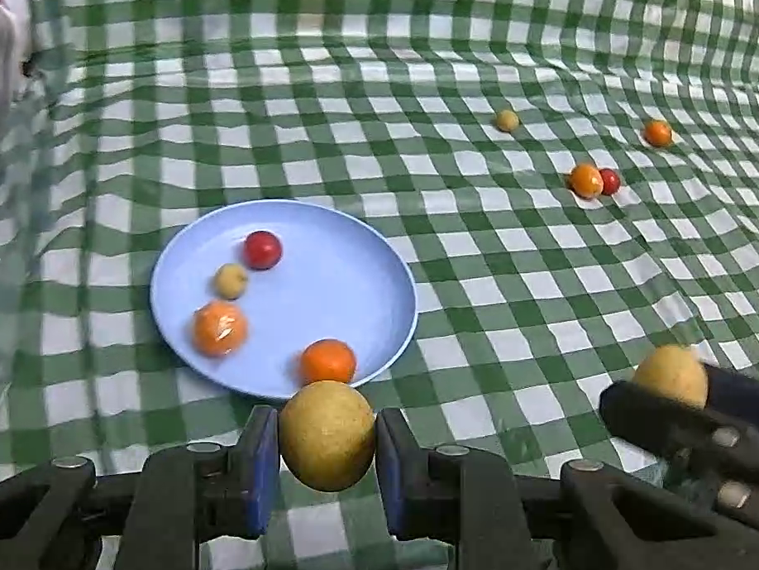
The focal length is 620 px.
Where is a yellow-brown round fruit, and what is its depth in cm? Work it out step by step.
Pixel: (326, 436)
Opposite edges: (327, 380), (327, 492)
Size in pixels = 492 − 380 = 112 px
True size ≈ 2.5 cm
Depth = focal length × true size / size in pixels = 620 × 2.5 / 112 = 13.8 cm
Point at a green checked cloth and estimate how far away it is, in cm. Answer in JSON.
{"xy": [430, 10], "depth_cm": 77.1}
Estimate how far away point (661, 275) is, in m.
0.531
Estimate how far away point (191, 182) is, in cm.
55.4
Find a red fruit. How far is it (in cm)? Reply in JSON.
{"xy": [262, 250], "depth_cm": 47.9}
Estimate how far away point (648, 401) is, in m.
0.147
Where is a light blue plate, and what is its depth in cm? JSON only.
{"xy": [347, 284], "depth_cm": 48.6}
